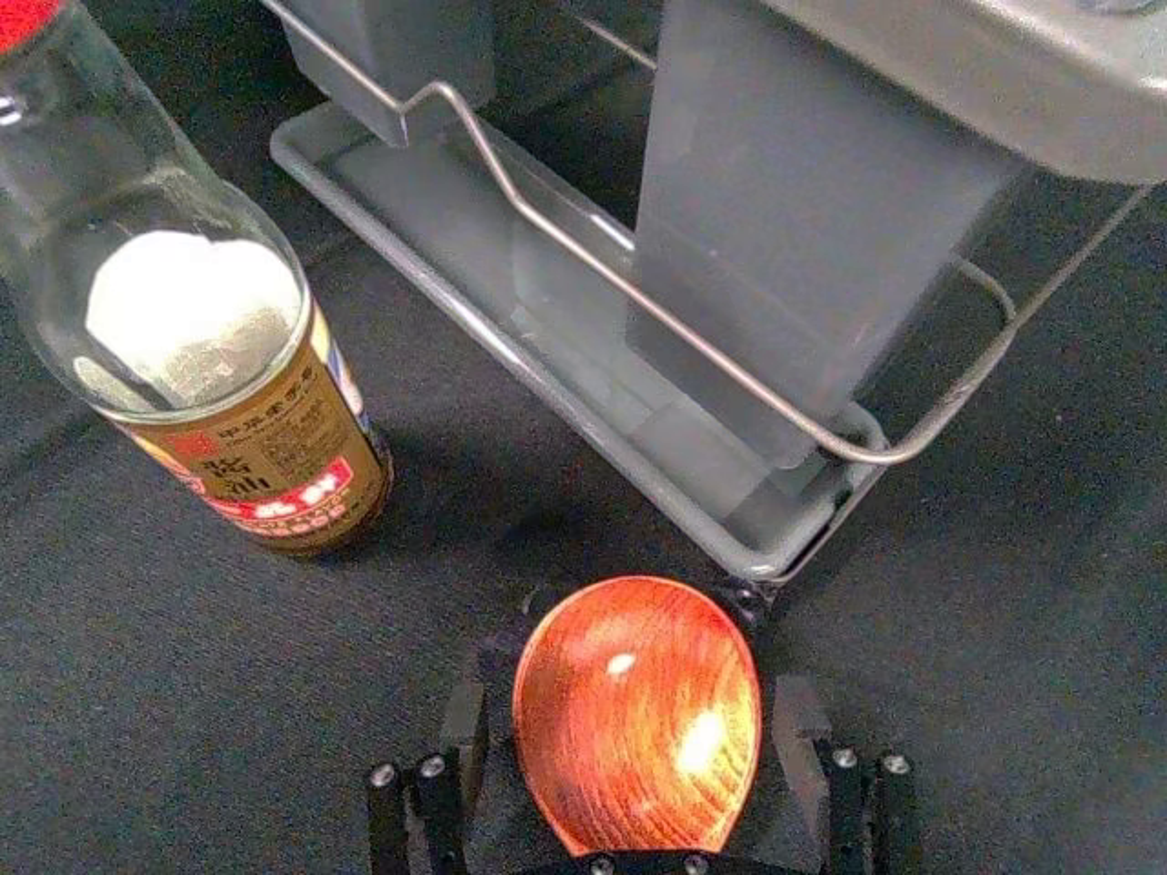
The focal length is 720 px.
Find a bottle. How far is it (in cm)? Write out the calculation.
Position in the image: (165, 299)
Opposite edges: (57, 375), (252, 204)
Apparent size = sqrt((252 - 57)^2 + (375 - 204)^2) = 259 px
True size ≈ 4.5 cm
Depth = focal length * true size / apparent size = 720 * 4.5 / 259 = 12.5 cm
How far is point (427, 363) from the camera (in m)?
0.237
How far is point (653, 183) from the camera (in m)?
0.146
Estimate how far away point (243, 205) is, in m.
0.129
